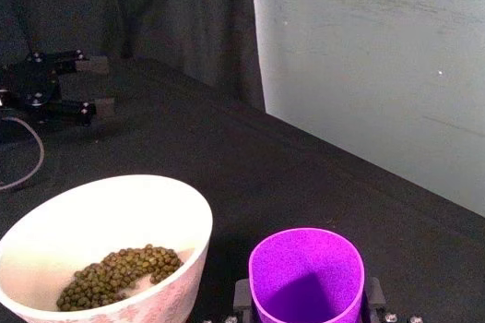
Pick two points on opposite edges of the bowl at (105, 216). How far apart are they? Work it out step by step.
Real size ≈ 13.1 cm
Edges: (36, 208), (192, 307)
Apparent size = √((192 - 36)² + (307 - 208)²) = 185 px
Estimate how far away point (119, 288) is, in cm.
27.4
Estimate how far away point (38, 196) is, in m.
0.40
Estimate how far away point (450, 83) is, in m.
0.65
